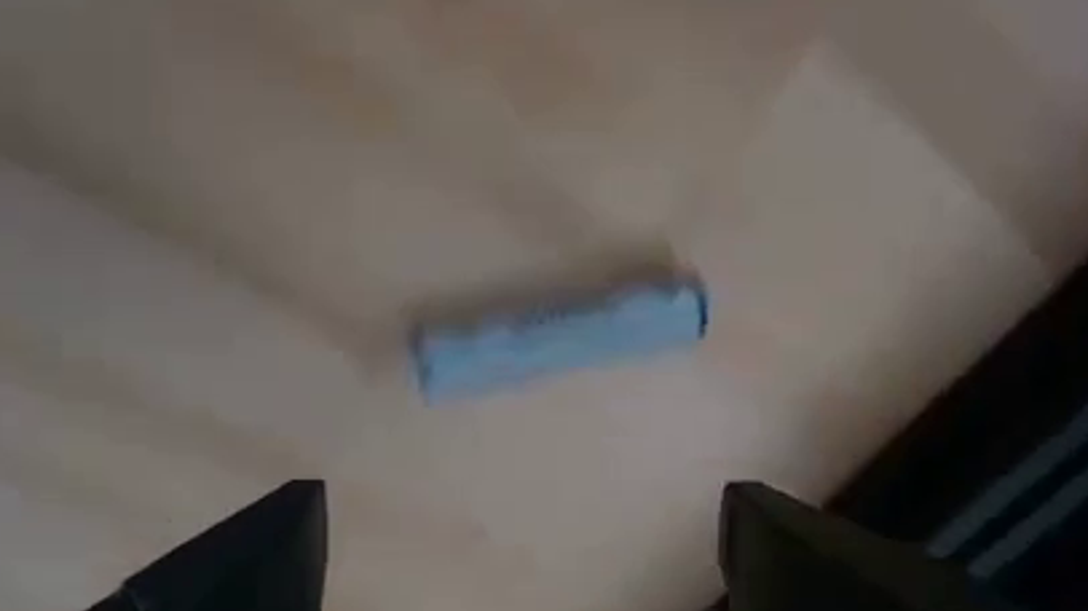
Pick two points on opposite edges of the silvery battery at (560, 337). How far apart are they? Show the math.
Actual size ~ 4.7 cm
Edges: (414, 367), (708, 308)
Size in pixels = sqrt((708 - 414)**2 + (367 - 308)**2) = 300 px
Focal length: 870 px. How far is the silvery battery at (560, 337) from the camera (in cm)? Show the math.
Distance = focal length * actual size / size in pixels = 870 * 4.7 / 300 = 13.6 cm
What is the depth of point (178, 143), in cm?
11.0
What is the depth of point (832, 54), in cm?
11.7
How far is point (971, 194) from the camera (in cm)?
13.3
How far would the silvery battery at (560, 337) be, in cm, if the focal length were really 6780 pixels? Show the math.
Distance = focal length * actual size / size in pixels = 6780 * 4.7 / 300 = 106.2 cm
